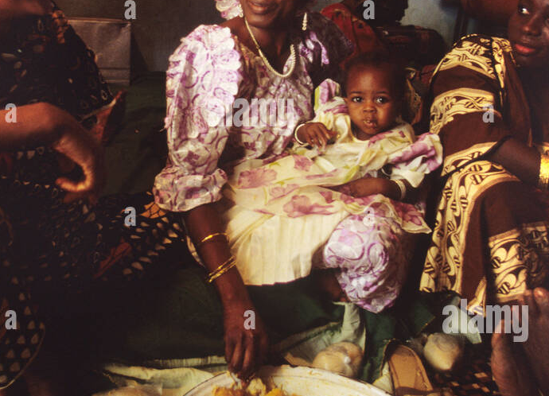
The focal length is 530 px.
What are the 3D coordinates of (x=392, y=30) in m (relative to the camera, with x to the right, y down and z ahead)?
(0.51, -0.72, 2.23)

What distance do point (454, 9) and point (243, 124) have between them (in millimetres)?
2167

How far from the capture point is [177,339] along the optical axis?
1.26 m

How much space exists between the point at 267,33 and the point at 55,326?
34.2 inches

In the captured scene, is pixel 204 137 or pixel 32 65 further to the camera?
pixel 204 137

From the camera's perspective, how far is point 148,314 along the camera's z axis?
1294 millimetres

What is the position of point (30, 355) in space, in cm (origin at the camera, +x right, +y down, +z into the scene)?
(-45, 29, 98)

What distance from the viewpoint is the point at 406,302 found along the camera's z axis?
1454mm

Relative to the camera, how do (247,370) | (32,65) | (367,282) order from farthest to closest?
1. (367,282)
2. (247,370)
3. (32,65)

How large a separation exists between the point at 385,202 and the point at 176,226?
554mm

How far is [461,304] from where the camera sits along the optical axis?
4.16ft

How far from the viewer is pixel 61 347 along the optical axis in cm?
116

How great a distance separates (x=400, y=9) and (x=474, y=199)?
4.30 feet

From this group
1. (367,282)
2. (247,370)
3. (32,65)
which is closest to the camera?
(32,65)

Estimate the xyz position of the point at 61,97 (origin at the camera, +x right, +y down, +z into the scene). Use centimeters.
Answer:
(-43, -21, 103)

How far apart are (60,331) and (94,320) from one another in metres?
0.08

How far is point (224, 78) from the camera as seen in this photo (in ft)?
4.13

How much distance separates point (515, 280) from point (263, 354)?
54cm

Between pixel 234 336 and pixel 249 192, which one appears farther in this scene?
pixel 249 192

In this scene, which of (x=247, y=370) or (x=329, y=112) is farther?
(x=329, y=112)

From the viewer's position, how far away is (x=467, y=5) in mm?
2073

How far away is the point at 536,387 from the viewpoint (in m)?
1.08

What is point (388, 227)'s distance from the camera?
51.4 inches
